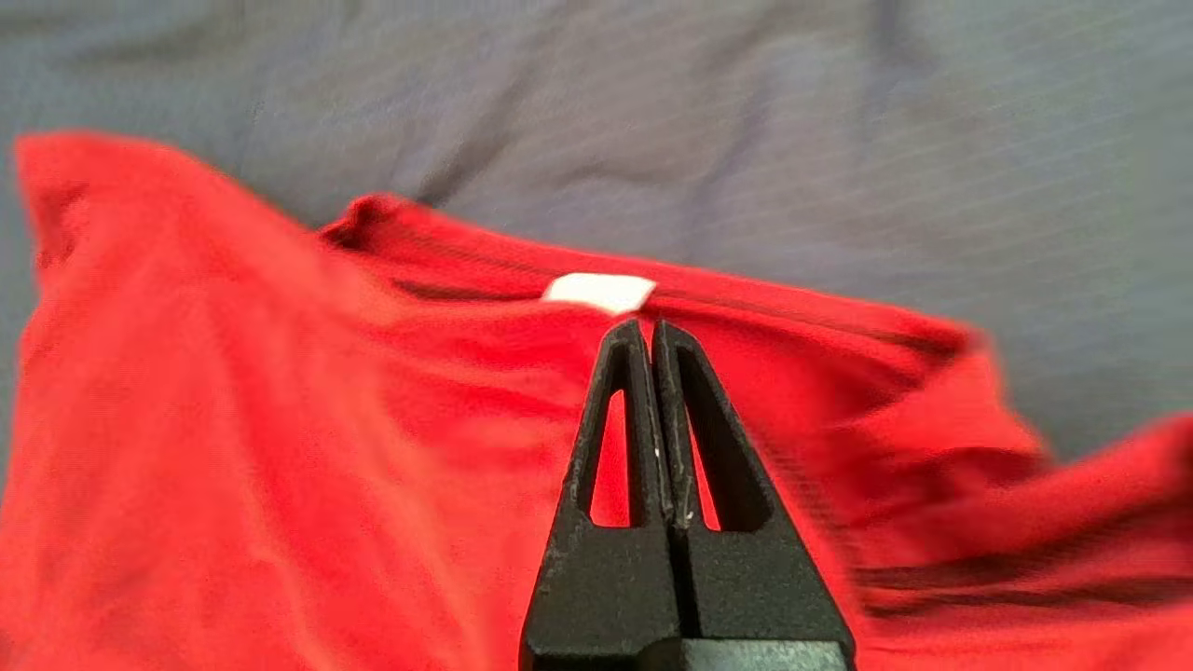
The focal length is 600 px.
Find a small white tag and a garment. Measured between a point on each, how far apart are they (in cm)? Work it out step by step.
Small white tag: at (610, 292), depth ≈ 16.9 cm
Garment: at (300, 397), depth ≈ 18.7 cm
Difference across the image ≈ 10.2 cm
Depth difference = 18.7 − 16.9 = 1.8 cm
Straight-line distance = √(difference across the image² + depth difference²) = √(10.2² + 1.8²) = 10.4 cm
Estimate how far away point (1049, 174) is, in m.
0.18
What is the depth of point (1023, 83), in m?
0.18
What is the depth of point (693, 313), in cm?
16.7
